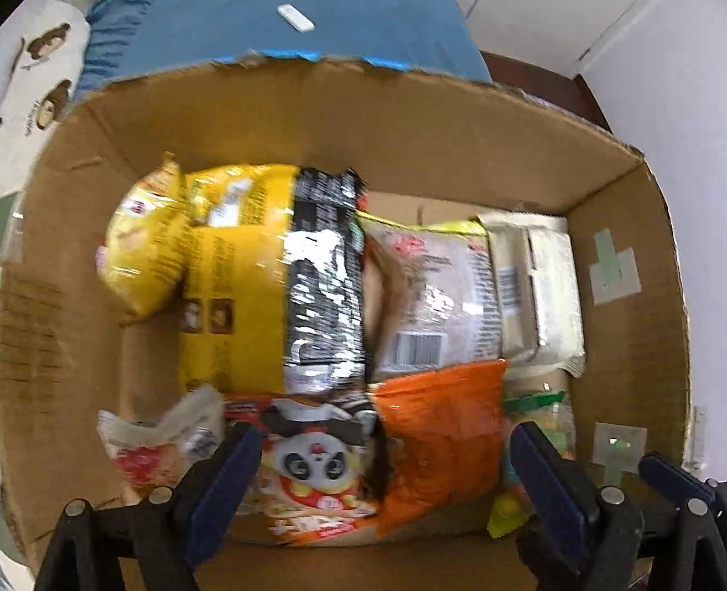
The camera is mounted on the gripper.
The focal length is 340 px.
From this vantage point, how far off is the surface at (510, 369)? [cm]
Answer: 19.2 cm
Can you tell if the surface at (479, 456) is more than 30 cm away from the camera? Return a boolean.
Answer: False
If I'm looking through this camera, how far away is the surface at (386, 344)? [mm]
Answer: 169 mm
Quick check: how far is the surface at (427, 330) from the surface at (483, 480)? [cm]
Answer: 9.1 cm
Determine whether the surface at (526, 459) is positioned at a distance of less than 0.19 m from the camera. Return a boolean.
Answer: True
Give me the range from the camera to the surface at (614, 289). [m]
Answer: 0.179 m
